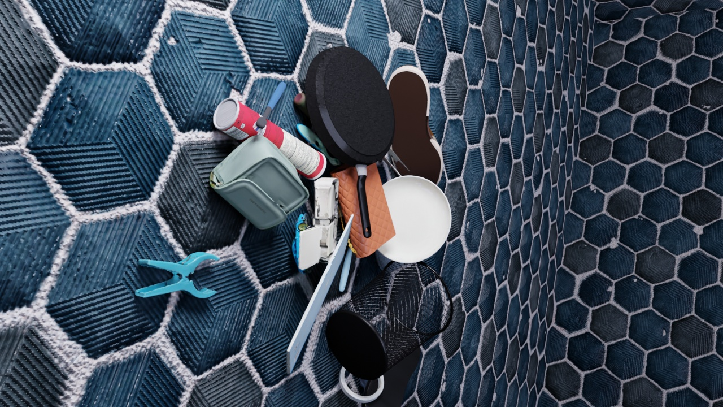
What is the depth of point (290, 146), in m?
0.80
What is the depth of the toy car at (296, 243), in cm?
90.5
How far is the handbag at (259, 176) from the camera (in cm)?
77.7
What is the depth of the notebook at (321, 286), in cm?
90.1
